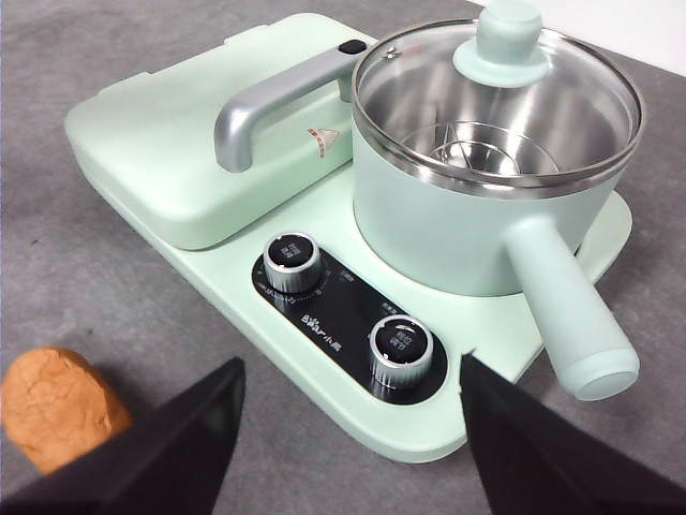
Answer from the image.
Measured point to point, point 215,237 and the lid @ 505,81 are 19.3 centimeters apart.
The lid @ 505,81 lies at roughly 26.1 centimeters from the camera.
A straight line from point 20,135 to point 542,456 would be 56.2 centimeters long.
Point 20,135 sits 48.2 centimeters from the camera.
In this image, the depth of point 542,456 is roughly 7.8 centimeters.
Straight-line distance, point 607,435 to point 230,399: 27.0 centimeters.
